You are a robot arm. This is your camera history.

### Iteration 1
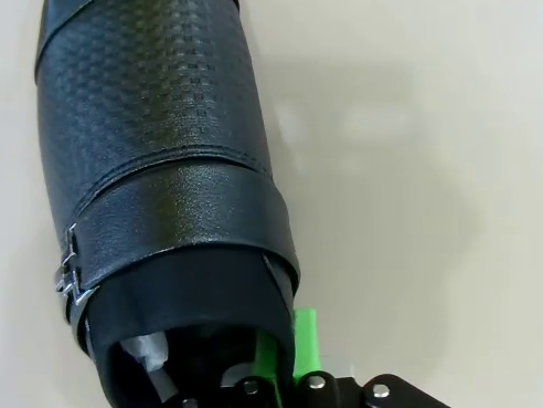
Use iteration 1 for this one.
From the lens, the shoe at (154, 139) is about 10.8 cm away.
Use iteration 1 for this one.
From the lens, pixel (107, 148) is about 10.8 cm away.

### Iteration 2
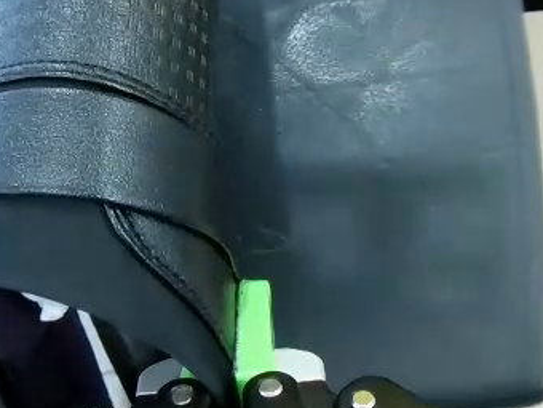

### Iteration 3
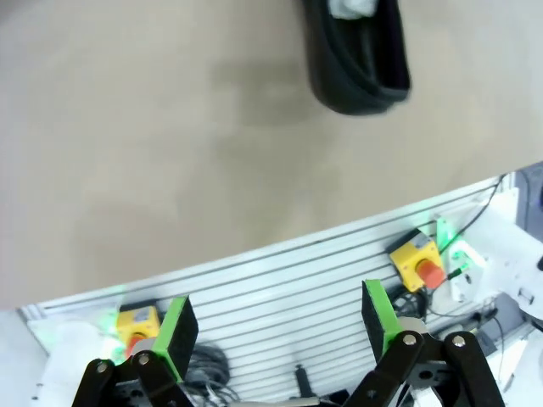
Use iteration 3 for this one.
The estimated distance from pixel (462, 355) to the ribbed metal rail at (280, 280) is 44.0 cm.
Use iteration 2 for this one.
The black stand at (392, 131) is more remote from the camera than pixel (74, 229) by 12.8 cm.
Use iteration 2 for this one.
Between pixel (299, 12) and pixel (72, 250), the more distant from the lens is pixel (299, 12).
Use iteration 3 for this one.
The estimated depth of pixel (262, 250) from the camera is 47.9 cm.
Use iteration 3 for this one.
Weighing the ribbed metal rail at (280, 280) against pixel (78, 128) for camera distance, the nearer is pixel (78, 128).
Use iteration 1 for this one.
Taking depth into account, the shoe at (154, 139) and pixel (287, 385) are 8.0 cm apart.
